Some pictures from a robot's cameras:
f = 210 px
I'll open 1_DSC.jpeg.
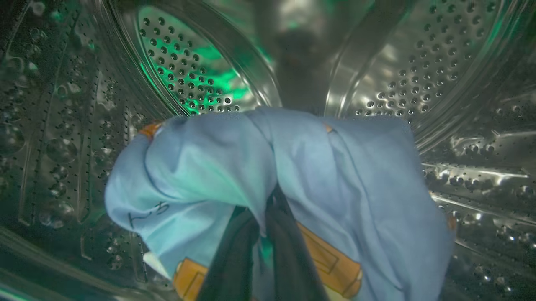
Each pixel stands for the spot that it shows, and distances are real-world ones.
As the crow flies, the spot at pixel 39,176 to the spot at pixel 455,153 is 425 millimeters.
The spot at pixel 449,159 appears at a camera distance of 239 millimeters.
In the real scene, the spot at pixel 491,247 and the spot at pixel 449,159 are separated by 101 millimeters, point to point.
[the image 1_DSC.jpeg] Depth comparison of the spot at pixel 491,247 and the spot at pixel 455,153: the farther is the spot at pixel 455,153.
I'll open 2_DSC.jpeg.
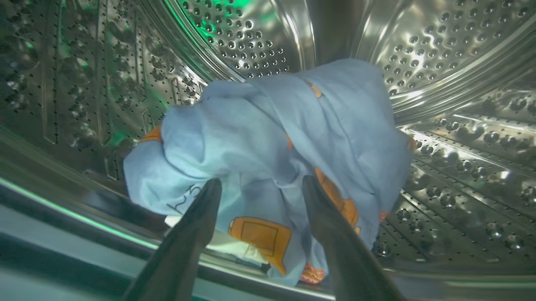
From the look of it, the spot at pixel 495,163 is 186 millimeters from the camera.
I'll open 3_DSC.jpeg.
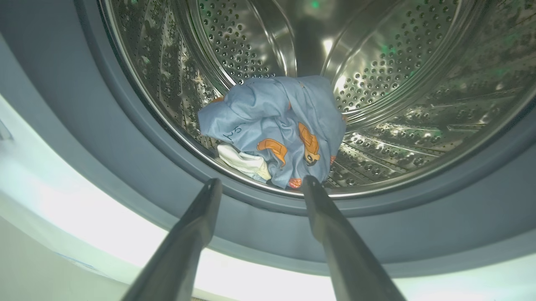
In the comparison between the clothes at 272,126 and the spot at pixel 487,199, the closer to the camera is the spot at pixel 487,199.
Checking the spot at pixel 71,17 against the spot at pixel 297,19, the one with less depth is the spot at pixel 71,17.
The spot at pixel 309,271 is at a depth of 167 millimeters.
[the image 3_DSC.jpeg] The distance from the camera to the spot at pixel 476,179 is 130 millimeters.
